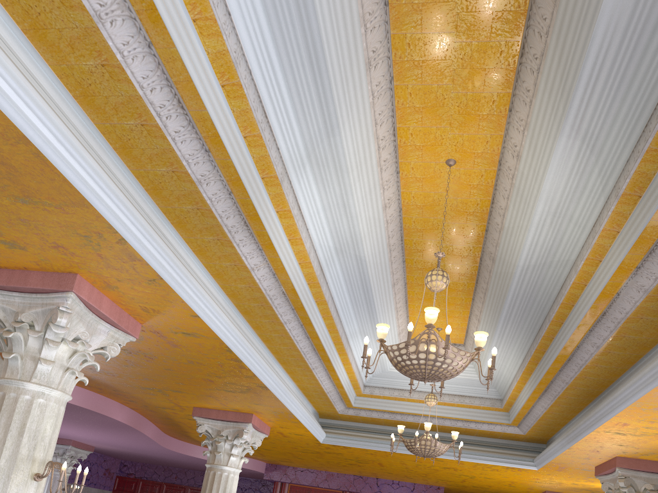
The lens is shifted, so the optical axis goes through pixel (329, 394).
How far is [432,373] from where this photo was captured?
4.35m

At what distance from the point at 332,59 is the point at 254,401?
16.7ft

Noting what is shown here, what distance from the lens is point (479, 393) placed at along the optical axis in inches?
379

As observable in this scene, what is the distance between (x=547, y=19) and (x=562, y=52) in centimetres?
22

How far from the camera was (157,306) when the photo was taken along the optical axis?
483 cm

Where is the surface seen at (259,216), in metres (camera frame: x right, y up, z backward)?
(-0.56, 1.42, -4.38)

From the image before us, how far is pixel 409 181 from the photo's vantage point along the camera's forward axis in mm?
5312

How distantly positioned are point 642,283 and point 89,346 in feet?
15.2

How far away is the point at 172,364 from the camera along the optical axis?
6687 millimetres

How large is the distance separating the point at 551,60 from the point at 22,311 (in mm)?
4336

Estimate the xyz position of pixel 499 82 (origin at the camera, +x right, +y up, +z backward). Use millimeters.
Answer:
(1258, 2302, -4058)

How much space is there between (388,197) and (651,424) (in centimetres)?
377

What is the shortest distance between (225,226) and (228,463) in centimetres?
530

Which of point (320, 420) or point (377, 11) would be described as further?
point (320, 420)

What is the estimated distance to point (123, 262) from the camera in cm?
405

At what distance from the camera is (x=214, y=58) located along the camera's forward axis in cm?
318

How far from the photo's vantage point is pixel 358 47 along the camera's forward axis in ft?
12.0

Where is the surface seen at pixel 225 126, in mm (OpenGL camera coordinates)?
(-669, 1741, -3569)

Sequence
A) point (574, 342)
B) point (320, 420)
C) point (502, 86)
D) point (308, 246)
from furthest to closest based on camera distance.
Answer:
point (320, 420) > point (574, 342) > point (308, 246) > point (502, 86)

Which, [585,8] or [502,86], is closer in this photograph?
[585,8]

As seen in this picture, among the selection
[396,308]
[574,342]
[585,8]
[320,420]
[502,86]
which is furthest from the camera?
[320,420]

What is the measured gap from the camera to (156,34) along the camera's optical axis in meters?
2.85

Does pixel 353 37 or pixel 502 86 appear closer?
pixel 353 37
